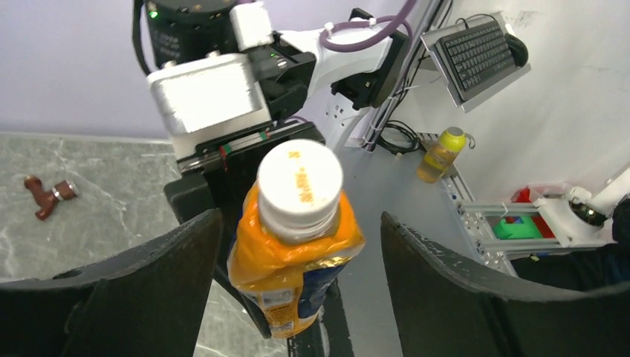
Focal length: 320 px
Prompt: Grasp planning: width of the white cap (mm)? Just the number.
Response: 27

Prompt: how far is the bottle seen at (443, 152) from the white cap seen at (300, 172) in real life
Use mm. Just the number.
Response: 848

Prompt: longest dimension the white cap
Use mm. Just the number.
Response: 39

